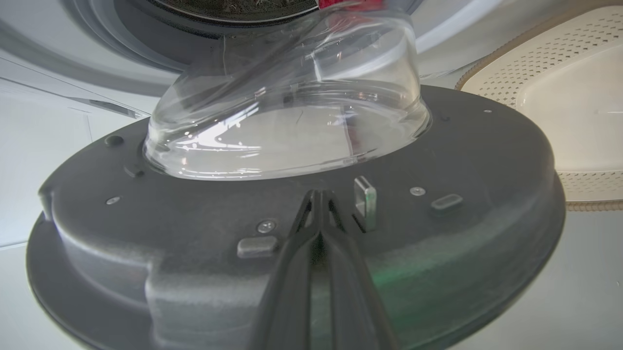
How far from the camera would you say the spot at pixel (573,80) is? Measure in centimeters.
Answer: About 29.8 cm.
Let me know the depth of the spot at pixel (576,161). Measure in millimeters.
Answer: Somewhere near 347 mm.
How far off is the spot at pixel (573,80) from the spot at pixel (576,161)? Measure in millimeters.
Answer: About 128 mm apart.
